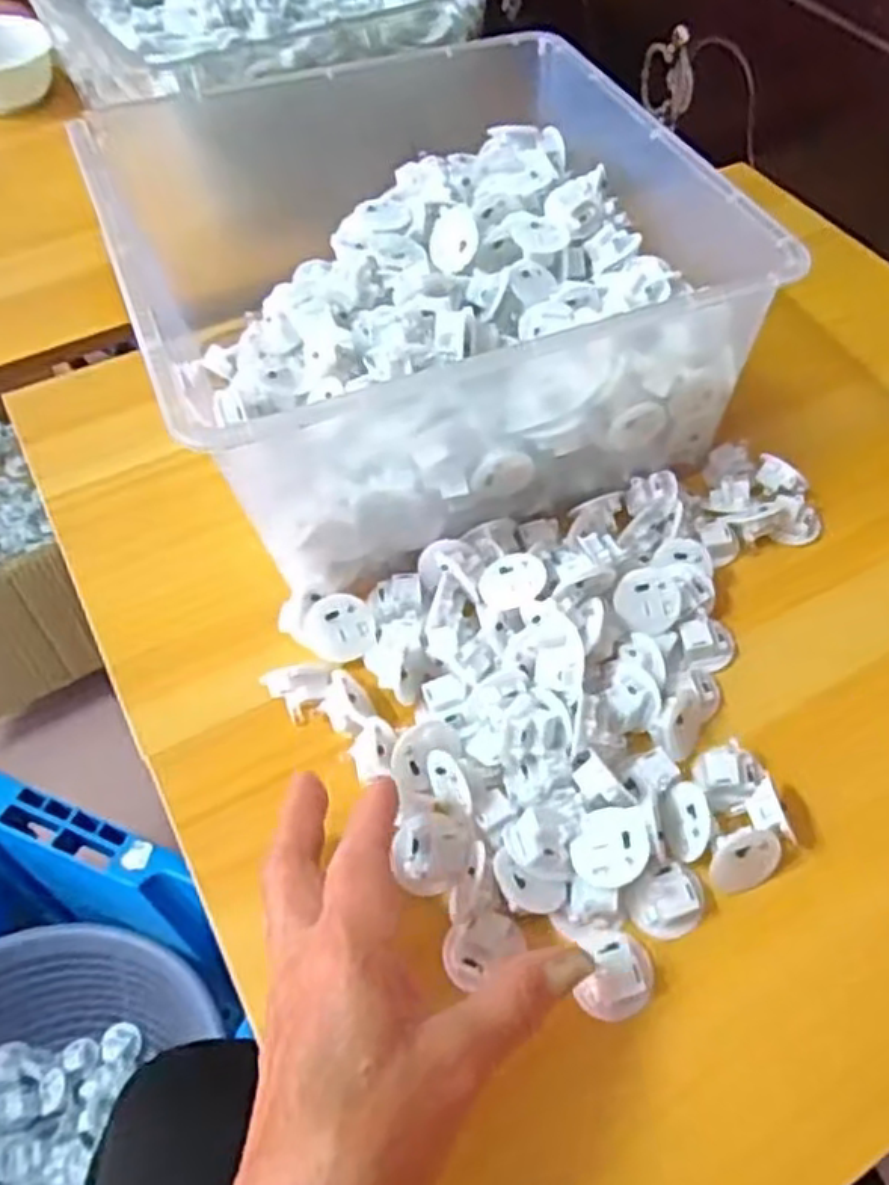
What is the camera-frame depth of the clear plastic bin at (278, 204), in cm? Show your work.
Opposite edges: (164, 423), (773, 217)
Actual size across the view ~ 36.5 cm
Size in pixels = sqrt((773 - 164)**2 + (423 - 217)**2) = 643 px
Focal length ~ 920 px
Distance = focal length * actual size / size in pixels = 920 * 36.5 / 643 = 52.2 cm
